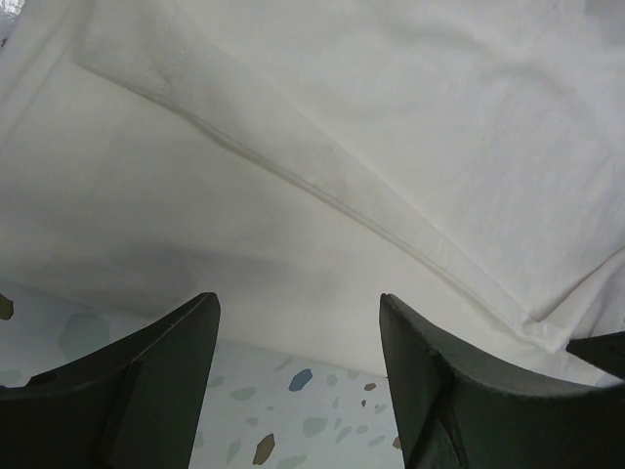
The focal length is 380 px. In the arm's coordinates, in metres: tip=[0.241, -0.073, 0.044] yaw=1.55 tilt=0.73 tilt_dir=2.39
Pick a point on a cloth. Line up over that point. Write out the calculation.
Cloth: pixel (135, 209)
Going straight down, the gripper lands at: (259, 268)
Gap right in the image ≈ -0.050 m
Gap up in the image ≈ 0.034 m
Image right, in the arm's axes = (cos(yaw), sin(yaw)) = (cos(1.55), sin(1.55)) = (0.021, 1.000)
Image up, in the arm's axes = (-sin(yaw), cos(yaw)) = (-1.000, 0.021)
Move = gap right × image right + gap up × image up = -0.050 × (0.021, 1.000) + 0.034 × (-1.000, 0.021) = (-0.035, -0.049) m
Goal = tip + move = (0.241, -0.073) + (-0.035, -0.049) = (0.206, -0.122) m
Distance to move = √((-0.035)² + (-0.049)²) = 0.060 m
Lined up to begin with (within 0.02 m)? 0.060 ≥ 0.02, so no
